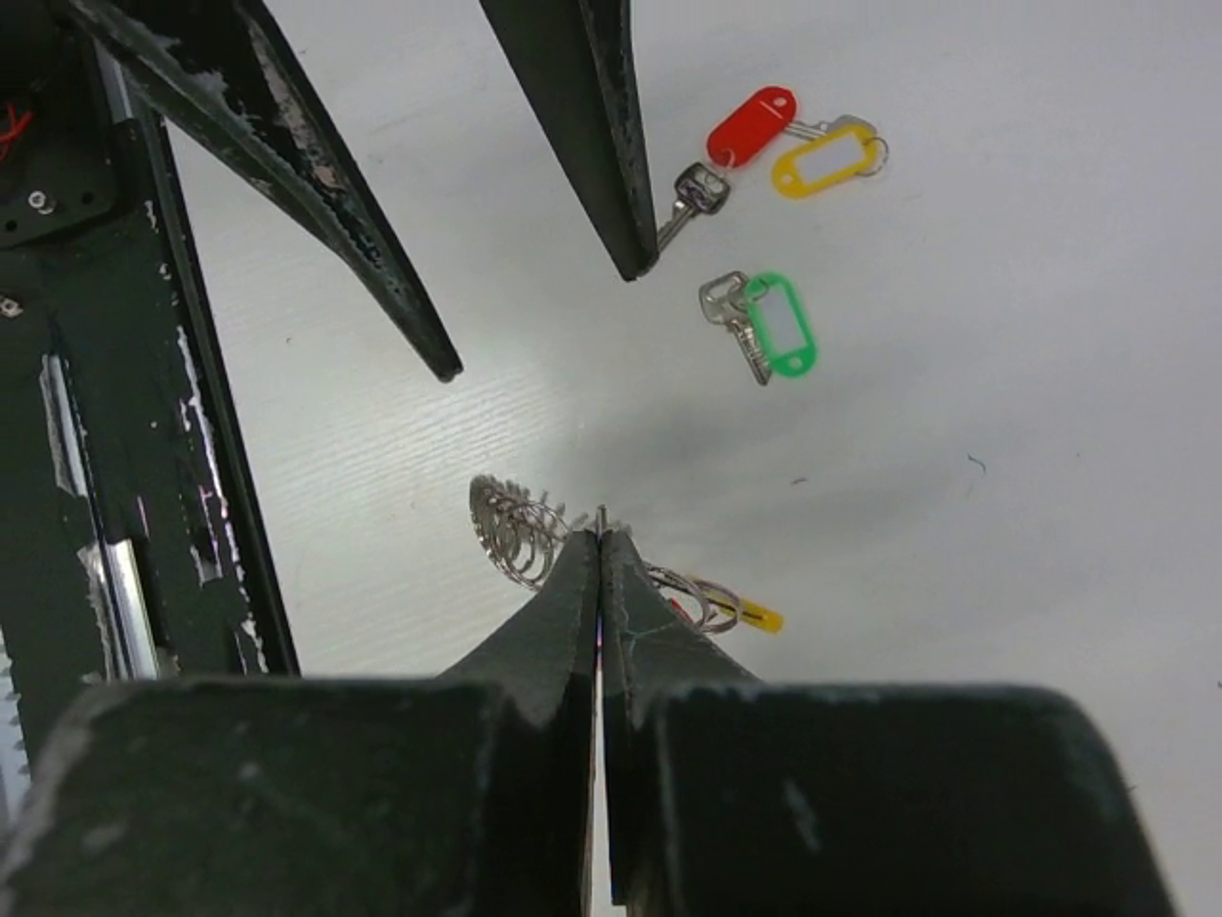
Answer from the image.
Query: Express the location of the yellow tag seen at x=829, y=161 relative to the camera as a 3D vector in centimetres, with the axes being x right, y down, z forward.
Result: (9.9, -13.5, 33.5)
Query: Give the 3D coordinates of the red-tagged key relative to the camera origin, in centimetres, with the axis convention x right, y down, z forward.
Result: (6.7, -15.5, 34.0)
